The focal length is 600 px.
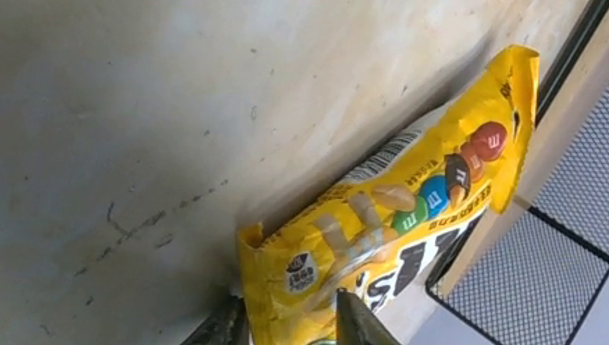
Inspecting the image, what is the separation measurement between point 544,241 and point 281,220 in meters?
0.396

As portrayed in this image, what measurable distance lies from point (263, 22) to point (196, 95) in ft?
0.049

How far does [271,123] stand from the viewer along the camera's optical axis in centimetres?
11.1

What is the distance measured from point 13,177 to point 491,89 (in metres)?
0.134

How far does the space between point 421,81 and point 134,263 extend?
0.095 m

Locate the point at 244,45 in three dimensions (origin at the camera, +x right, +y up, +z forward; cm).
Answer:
(-0.9, 1.9, 9.2)

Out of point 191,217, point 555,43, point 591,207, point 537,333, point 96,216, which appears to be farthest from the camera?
point 591,207

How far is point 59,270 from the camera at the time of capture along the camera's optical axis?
0.284 feet

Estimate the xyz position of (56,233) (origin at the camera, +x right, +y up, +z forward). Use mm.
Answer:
(-34, -8, 82)

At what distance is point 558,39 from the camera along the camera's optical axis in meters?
0.271

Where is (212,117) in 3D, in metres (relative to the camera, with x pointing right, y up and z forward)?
(-0.015, 0.008, 0.095)

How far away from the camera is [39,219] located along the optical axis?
0.078m

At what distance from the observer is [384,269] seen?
0.493 feet

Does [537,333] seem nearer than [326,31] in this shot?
No

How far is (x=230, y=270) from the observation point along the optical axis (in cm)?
13.5

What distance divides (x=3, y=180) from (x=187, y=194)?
37 mm

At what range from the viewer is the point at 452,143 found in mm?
158

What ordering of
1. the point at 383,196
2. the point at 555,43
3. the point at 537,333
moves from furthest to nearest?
the point at 537,333
the point at 555,43
the point at 383,196

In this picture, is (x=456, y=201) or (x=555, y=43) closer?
(x=456, y=201)

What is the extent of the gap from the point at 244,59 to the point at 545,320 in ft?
1.249

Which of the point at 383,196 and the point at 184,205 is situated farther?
the point at 383,196

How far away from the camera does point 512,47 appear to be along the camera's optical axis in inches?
6.99

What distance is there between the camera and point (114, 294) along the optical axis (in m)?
0.102
